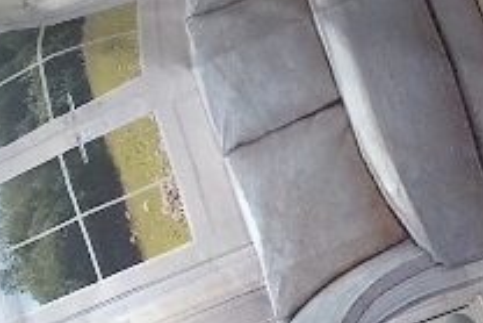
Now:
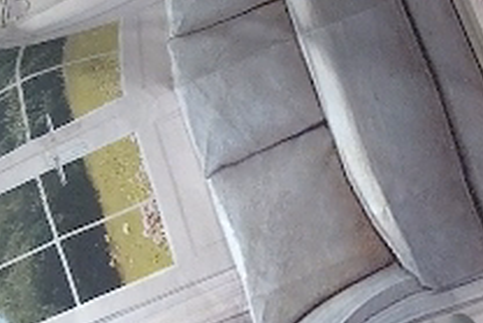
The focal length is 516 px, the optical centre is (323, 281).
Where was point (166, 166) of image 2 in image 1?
[184, 144]
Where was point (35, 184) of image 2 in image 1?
[58, 162]
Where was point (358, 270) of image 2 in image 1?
[372, 247]
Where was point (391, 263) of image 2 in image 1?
[404, 240]
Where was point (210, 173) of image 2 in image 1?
[227, 151]
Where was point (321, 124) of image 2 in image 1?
[336, 102]
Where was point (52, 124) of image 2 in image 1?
[73, 103]
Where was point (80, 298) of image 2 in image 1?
[102, 273]
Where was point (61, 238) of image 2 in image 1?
[83, 214]
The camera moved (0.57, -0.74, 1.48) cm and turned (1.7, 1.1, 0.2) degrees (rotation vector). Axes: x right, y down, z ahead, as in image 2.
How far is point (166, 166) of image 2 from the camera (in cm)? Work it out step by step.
Same point in image 1: (184, 144)
Lens distortion: small, but non-square pixels can throw off triangulation
Depth ≈ 61.1 cm
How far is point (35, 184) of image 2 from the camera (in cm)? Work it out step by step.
Same point in image 1: (58, 162)
Lens distortion: small, but non-square pixels can throw off triangulation
Depth ≈ 63.6 cm
